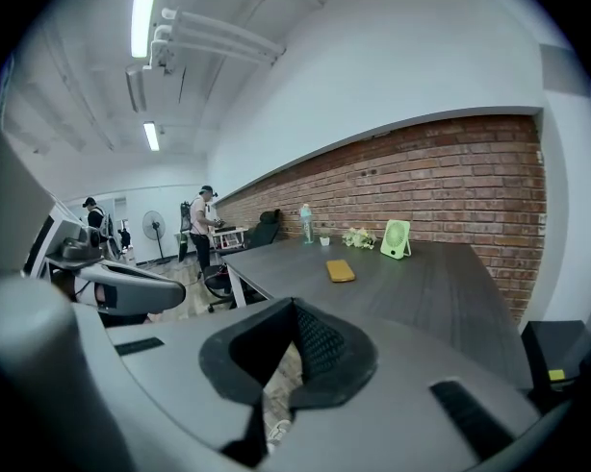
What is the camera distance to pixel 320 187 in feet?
3.983

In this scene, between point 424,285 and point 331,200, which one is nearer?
point 424,285

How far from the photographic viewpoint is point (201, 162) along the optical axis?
3.865 meters

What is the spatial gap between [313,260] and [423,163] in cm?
83.5

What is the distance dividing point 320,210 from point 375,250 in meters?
0.667

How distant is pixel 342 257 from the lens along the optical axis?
0.681 metres

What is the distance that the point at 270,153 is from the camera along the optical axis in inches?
55.53

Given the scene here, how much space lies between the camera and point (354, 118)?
0.716 m

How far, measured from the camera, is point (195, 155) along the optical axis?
12.156 feet

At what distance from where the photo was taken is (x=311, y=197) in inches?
51.42

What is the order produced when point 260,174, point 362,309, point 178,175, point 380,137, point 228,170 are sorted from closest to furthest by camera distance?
point 362,309, point 380,137, point 260,174, point 228,170, point 178,175

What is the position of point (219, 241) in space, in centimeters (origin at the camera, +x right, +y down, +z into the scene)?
(-128.5, 10.6, 232.3)

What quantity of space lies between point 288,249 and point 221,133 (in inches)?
127.46

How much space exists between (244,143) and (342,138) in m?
1.628

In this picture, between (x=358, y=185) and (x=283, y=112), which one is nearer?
(x=358, y=185)

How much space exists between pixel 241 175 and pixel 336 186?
1.612m

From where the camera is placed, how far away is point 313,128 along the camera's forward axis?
0.960 metres

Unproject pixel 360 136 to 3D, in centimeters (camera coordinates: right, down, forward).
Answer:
(42.1, -63.8, 77.8)

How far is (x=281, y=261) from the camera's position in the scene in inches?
27.93

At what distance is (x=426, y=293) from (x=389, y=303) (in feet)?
0.403

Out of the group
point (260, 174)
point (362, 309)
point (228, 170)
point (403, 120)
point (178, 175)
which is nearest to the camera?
point (362, 309)

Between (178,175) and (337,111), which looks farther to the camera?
(178,175)

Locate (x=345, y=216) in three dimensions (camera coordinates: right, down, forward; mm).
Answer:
(386, -148, 1091)
